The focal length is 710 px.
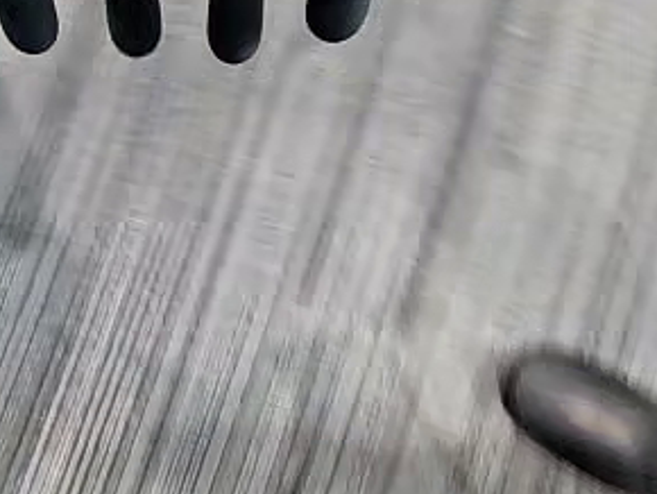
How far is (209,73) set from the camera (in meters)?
0.519

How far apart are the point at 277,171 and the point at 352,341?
0.426 feet

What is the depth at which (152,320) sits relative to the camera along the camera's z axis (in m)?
0.499

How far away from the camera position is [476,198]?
53.1 cm

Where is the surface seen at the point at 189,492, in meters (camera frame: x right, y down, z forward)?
(-0.096, 0.170, 0.491)

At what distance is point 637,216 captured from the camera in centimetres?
54.2

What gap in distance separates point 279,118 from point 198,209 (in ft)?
0.291

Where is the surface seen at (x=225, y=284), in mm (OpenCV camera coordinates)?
(-73, 27, 505)

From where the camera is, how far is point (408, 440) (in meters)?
0.511

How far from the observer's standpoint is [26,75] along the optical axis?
1.655ft

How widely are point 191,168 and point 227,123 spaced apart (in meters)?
0.043

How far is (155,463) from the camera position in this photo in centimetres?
49.1

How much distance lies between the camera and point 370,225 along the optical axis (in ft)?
1.706

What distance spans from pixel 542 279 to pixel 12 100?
0.400 metres

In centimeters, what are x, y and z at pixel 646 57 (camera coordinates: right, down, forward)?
(21.3, -13.2, 55.1)

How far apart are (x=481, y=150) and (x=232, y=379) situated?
0.776 feet

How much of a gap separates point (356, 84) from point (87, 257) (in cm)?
23.2

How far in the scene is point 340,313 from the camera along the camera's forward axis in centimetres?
51.2
